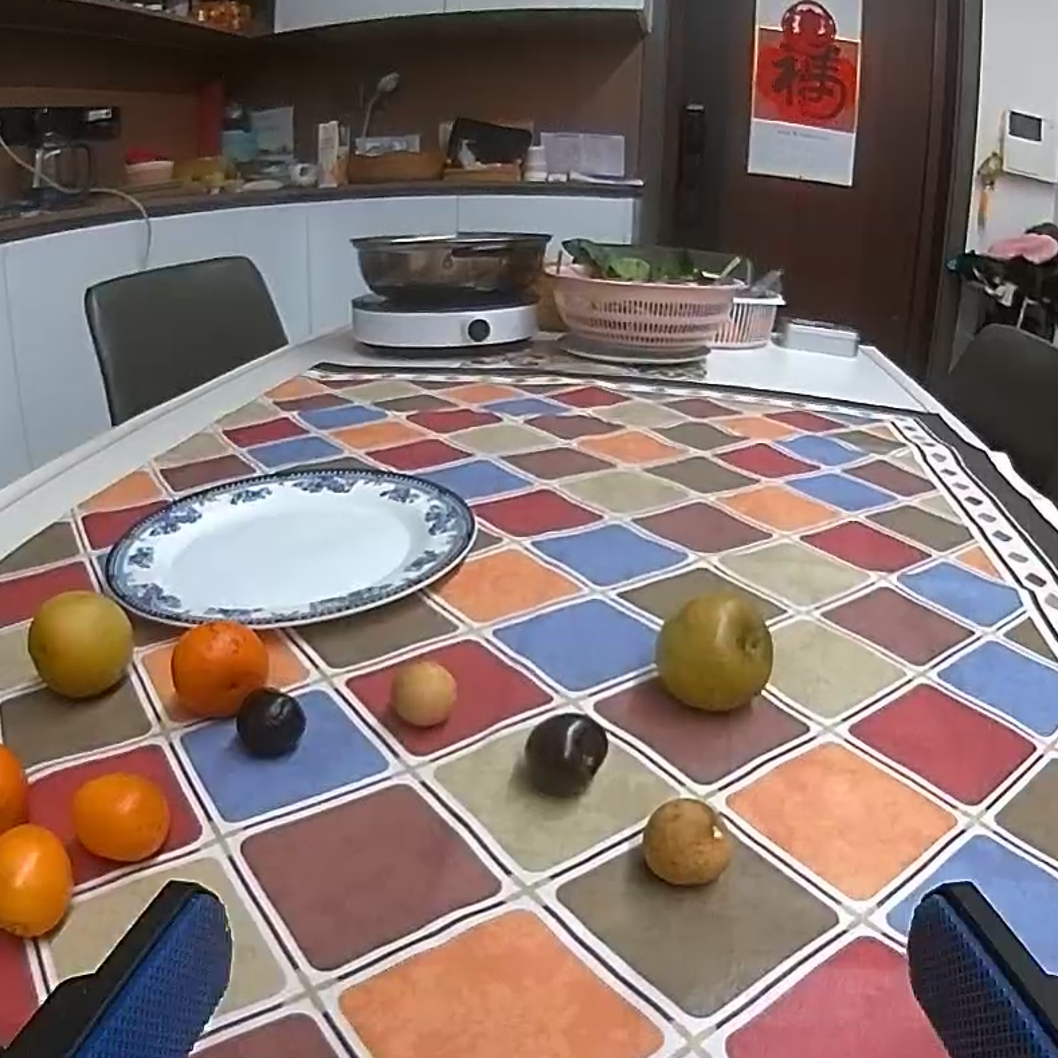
Could you tell me the width of the small tan fruit at (688,847) (cm)? A rough figure will do. Just the number.
3
Camera-to-blue-and-white plate at (300,545) range (cm)? A rough figure will do. Just the number.
47
